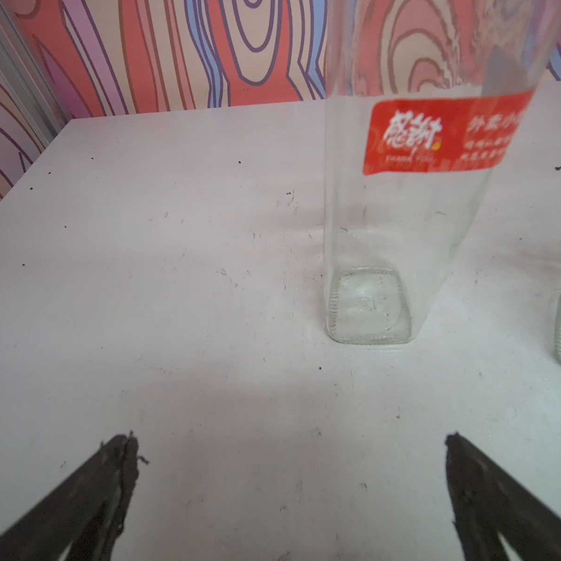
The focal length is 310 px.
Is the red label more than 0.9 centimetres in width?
Yes.
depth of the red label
8.6 centimetres.
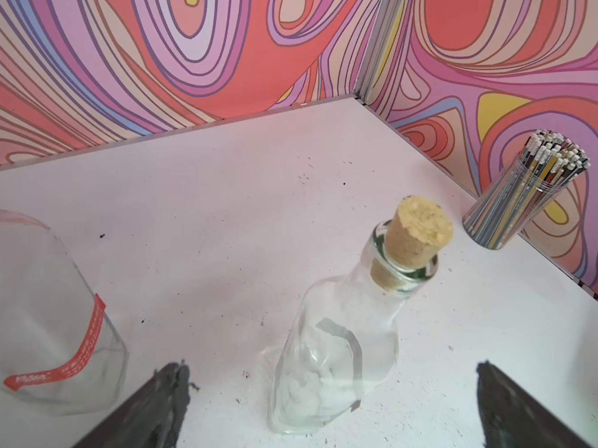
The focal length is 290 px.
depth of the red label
18.7 centimetres.
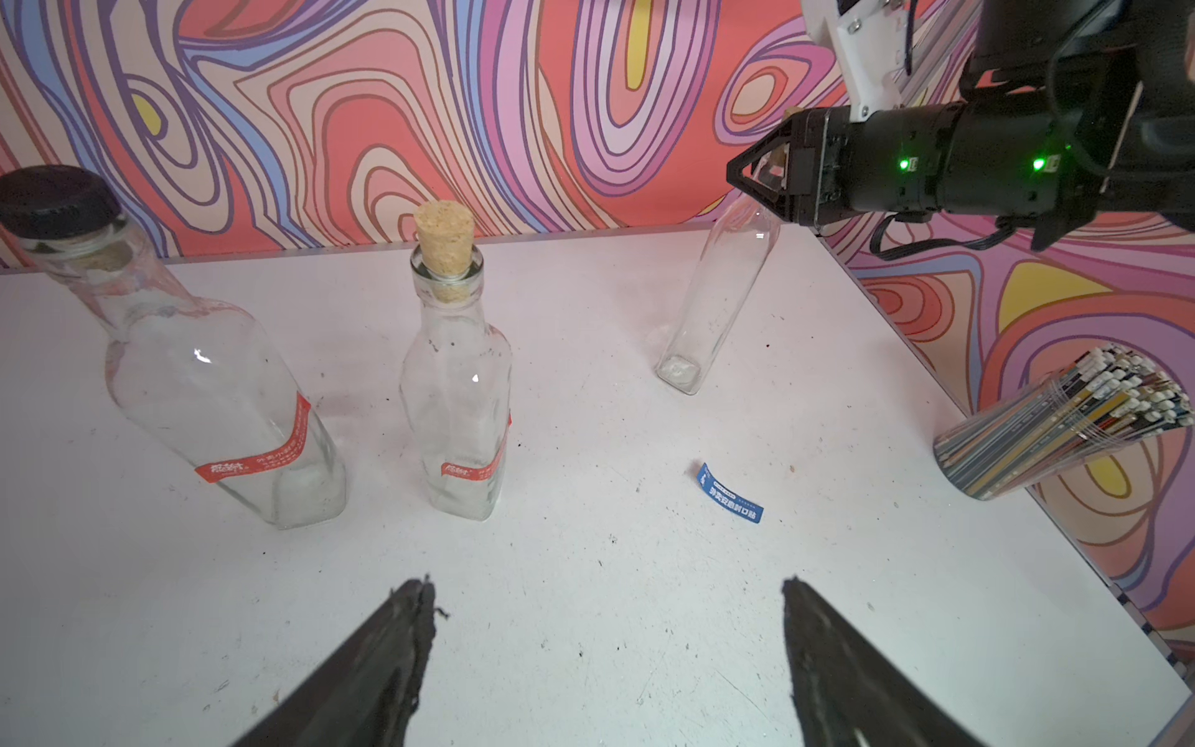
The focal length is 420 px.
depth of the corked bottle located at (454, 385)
21.8 centimetres.
